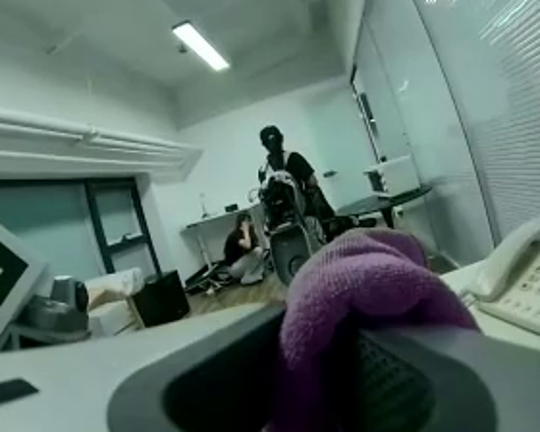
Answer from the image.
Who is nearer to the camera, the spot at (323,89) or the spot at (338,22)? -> the spot at (338,22)
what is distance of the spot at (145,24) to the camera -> about 2.90 metres
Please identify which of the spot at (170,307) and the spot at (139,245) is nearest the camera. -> the spot at (170,307)
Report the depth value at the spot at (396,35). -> about 1.69 metres
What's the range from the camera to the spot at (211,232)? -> about 4.88 metres
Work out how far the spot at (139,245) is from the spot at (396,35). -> about 4.04 metres
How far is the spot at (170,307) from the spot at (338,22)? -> about 4.08 metres
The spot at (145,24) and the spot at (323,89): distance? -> about 2.80 metres
